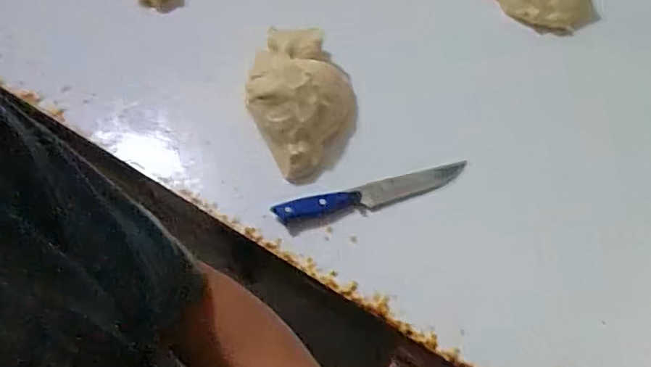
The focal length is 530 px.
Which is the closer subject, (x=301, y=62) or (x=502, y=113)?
(x=301, y=62)

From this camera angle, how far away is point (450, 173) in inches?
27.08

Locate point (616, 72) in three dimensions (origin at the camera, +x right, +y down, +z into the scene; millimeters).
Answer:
(453, -173, 823)

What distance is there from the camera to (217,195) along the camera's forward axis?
0.70m

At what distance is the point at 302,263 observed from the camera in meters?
0.65

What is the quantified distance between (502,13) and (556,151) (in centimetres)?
25.5

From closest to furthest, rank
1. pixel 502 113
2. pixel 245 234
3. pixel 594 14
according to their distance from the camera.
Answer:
pixel 245 234 < pixel 594 14 < pixel 502 113

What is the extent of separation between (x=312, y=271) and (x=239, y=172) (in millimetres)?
169

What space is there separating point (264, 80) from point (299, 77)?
45 millimetres

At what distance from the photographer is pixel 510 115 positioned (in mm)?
885

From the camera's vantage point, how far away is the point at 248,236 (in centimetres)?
67.4

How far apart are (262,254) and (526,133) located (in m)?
0.51

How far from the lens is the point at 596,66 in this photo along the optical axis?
0.82m

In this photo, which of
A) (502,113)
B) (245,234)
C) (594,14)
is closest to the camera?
(245,234)

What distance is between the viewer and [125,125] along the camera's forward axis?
718 millimetres

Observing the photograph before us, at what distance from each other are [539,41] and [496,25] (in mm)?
71

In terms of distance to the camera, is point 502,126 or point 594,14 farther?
point 502,126

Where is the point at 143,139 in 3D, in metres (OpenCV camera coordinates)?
(-0.245, -0.059, 0.714)

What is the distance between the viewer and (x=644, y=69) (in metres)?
0.82

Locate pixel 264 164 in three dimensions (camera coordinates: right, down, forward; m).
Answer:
(-0.083, -0.026, 0.715)

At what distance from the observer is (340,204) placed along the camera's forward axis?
2.218ft

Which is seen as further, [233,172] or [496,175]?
[496,175]

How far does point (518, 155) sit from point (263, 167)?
0.47 meters
